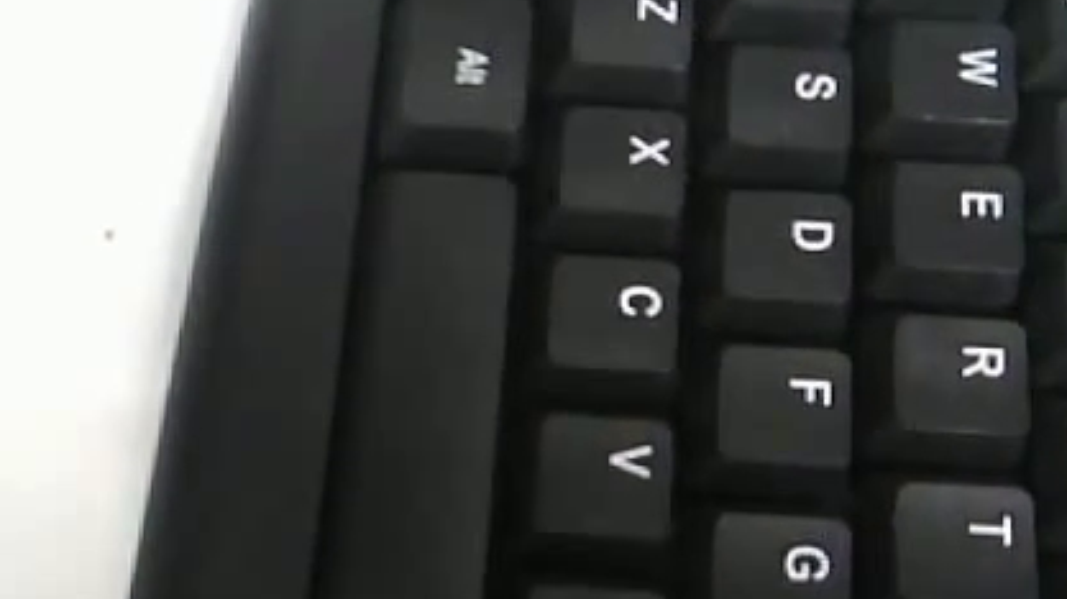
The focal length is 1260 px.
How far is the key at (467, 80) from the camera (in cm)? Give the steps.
Physical size ~ 1.6 cm
Edge pixels: (388, 74), (526, 86)
Apparent size = sqrt((526 - 388)**2 + (86 - 74)**2) = 139 px
Depth = focal length * physical size / apparent size = 1260 * 1.6 / 139 = 14.5 cm
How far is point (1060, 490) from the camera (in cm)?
13.4
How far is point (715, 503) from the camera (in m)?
0.134
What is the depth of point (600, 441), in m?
0.134
